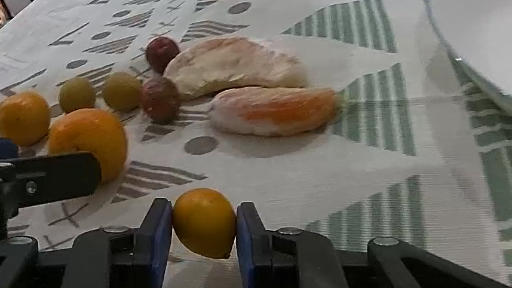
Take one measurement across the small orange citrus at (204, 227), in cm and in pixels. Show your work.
True span ~ 2.0 cm
Edge pixels: (204, 188), (204, 256)
Span in pixels = 256 - 188 = 68 px
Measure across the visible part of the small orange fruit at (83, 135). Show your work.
True span ~ 4.2 cm
Edge pixels: (56, 120), (125, 158)
Span in pixels = sqrt((125 - 56)**2 + (158 - 120)**2) = 79 px
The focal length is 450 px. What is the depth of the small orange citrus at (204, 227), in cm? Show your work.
Distance from the camera = focal length * true span / span in pixels = 450 * 2.0 / 68 = 13.2 cm
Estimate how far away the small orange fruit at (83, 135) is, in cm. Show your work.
Distance from the camera = focal length * true span / span in pixels = 450 * 4.2 / 79 = 23.9 cm
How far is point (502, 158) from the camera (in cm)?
17.3
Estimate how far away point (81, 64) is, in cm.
37.0
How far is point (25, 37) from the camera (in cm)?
48.2
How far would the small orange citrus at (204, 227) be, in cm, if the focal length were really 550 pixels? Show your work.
Distance from the camera = focal length * true span / span in pixels = 550 * 2.0 / 68 = 16.2 cm
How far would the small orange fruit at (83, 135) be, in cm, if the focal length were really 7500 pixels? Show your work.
Distance from the camera = focal length * true span / span in pixels = 7500 * 4.2 / 79 = 398.7 cm
